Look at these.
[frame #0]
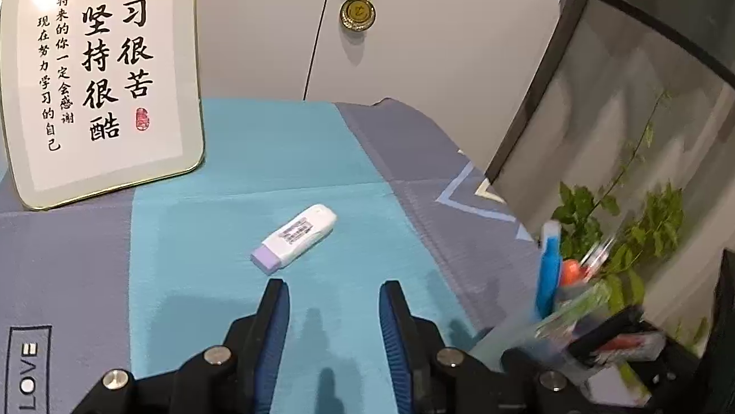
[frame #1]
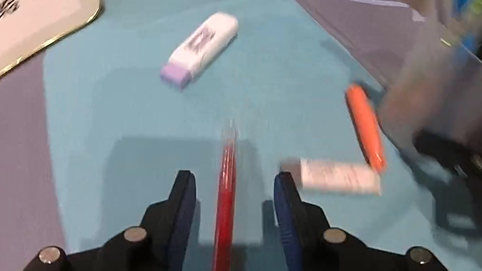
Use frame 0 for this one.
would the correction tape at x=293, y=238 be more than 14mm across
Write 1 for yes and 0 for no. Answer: 1
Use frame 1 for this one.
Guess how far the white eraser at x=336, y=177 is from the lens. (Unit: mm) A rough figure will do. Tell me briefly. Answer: Looks like 158mm.
